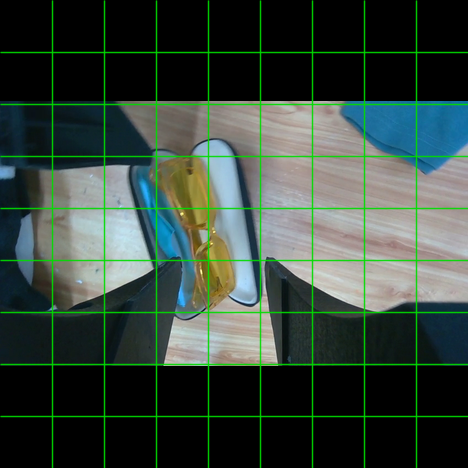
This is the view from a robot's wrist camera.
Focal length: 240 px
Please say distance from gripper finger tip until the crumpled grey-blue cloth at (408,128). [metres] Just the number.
0.217
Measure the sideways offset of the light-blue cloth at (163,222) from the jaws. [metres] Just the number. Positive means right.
-0.054
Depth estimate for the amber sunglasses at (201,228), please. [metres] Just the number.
0.217
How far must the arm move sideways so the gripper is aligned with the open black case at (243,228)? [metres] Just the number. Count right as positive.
0.016
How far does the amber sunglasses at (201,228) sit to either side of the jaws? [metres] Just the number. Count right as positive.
-0.022
